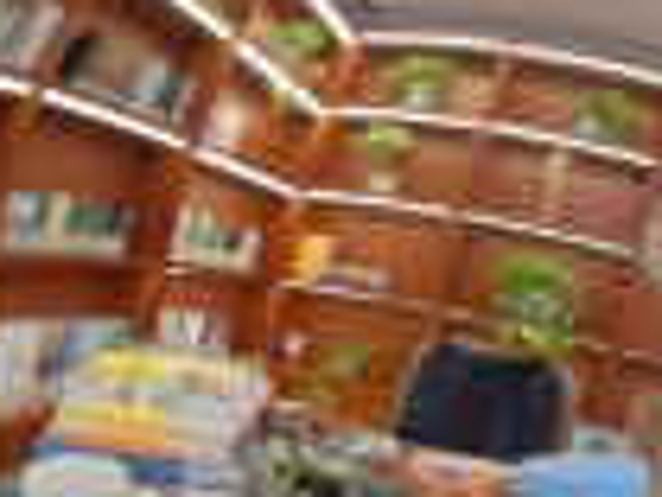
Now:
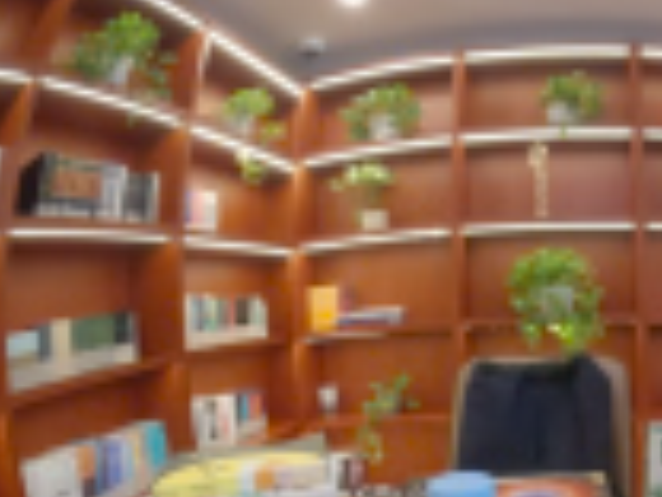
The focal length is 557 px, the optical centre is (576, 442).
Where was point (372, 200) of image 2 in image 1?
[387, 164]
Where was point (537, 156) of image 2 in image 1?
[557, 162]
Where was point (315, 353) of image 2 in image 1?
[292, 299]
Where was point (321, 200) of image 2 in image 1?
[339, 151]
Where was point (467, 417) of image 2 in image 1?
[415, 390]
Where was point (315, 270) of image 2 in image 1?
[314, 218]
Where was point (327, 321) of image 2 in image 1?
[312, 271]
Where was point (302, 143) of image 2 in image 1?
[337, 90]
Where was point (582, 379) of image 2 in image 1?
[535, 380]
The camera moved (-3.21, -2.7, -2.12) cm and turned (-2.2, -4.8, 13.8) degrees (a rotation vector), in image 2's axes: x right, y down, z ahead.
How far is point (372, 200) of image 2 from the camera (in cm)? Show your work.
Same point in image 1: (387, 164)
Lens distortion: too large to triangulate
Estimated depth ≈ 226.8 cm
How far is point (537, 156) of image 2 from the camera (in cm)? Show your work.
Same point in image 1: (557, 162)
Lens distortion: too large to triangulate
Estimated depth ≈ 217.1 cm
